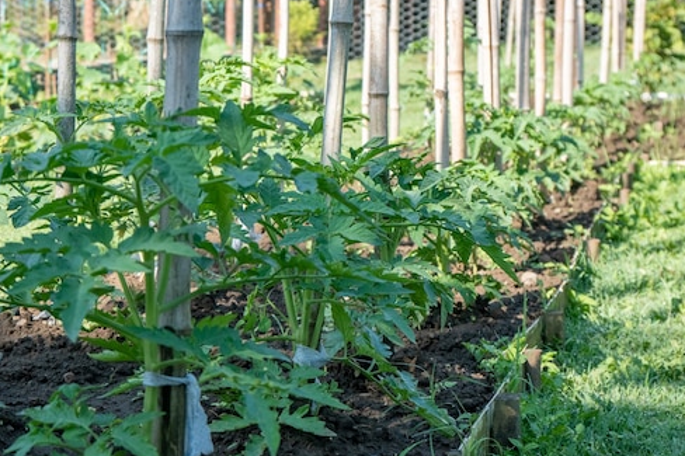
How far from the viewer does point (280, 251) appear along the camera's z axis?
7.60 feet

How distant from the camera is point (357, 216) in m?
2.44

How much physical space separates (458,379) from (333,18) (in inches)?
43.1

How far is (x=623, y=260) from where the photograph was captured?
566cm

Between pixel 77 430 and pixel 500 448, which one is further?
pixel 500 448

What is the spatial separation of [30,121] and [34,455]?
769 millimetres

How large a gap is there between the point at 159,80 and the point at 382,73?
1.14 meters

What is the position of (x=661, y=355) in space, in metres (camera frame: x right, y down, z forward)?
(1.09, 0.43, 4.15)

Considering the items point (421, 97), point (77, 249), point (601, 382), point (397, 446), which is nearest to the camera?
point (77, 249)

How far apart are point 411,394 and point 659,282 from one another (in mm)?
2608

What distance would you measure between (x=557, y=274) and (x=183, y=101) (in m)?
3.20

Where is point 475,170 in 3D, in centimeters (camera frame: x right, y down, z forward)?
(44, -19, 401)

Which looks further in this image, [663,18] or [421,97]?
[663,18]

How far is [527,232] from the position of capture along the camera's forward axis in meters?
6.00

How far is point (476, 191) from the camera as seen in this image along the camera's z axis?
378 centimetres

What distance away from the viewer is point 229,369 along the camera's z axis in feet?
6.36

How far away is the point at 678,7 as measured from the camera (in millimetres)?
11831

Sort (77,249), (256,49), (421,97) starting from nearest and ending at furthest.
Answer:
(77,249) → (421,97) → (256,49)

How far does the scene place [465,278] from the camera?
3869mm

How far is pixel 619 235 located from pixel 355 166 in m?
3.58

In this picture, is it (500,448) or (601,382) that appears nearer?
(500,448)

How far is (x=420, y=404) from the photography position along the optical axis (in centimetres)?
281

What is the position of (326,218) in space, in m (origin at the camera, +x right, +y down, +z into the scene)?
(-0.03, -0.02, 2.38)
